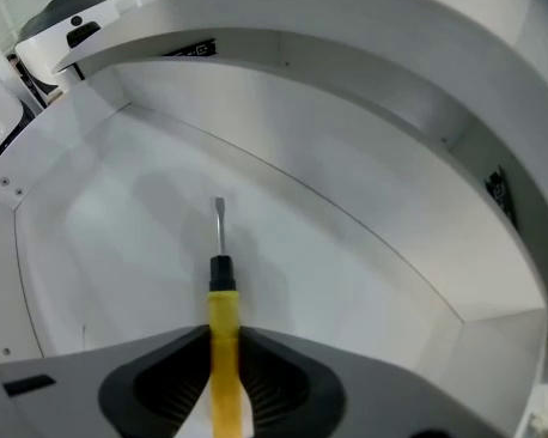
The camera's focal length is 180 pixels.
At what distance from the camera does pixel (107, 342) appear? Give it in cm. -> 7.6
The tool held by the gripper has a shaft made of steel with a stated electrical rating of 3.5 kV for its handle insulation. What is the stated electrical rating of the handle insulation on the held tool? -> The stated electrical rating of the handle insulation is 3.5 kV.
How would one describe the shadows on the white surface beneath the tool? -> Soft and diffuse
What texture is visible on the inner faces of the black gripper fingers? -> The inner faces of the black gripper fingers have a series of parallel ridges.
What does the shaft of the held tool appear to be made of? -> Metal
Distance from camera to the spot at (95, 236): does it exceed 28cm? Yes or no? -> no
